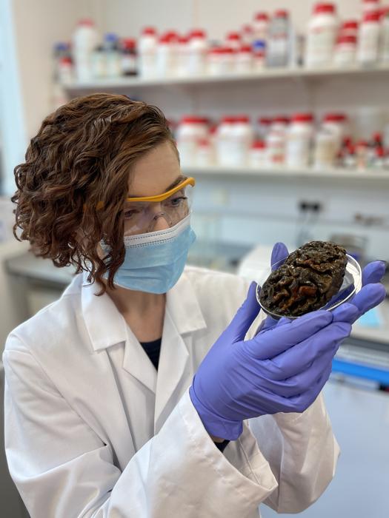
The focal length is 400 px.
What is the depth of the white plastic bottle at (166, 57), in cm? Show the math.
Opposite edges: (168, 31), (165, 77)
Physical size ≈ 24.9 cm
Size in pixels = √((168 − 165)² + (77 − 31)²) = 46 px
Depth = focal length × physical size ÷ size in pixels = 400 × 24.9 ÷ 46 = 216.5 cm
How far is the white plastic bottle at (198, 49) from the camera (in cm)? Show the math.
Opposite edges: (197, 29), (197, 75)
Physical size ≈ 24.2 cm
Size in pixels = 75 − 29 = 46 px
Depth = focal length × physical size ÷ size in pixels = 400 × 24.2 ÷ 46 = 210.4 cm
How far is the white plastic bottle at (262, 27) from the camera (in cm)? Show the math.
Opposite edges: (263, 11), (260, 39)
Physical size ≈ 14.1 cm
Size in pixels = √((263 − 260)² + (39 − 11)²) = 28 px
Depth = focal length × physical size ÷ size in pixels = 400 × 14.1 ÷ 28 = 201.4 cm
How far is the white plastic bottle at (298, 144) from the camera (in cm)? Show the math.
Opposite edges: (302, 112), (296, 169)
Physical size ≈ 28.6 cm
Size in pixels = √((302 − 296)² + (169 − 112)²) = 57 px
Depth = focal length × physical size ÷ size in pixels = 400 × 28.6 ÷ 57 = 200.7 cm
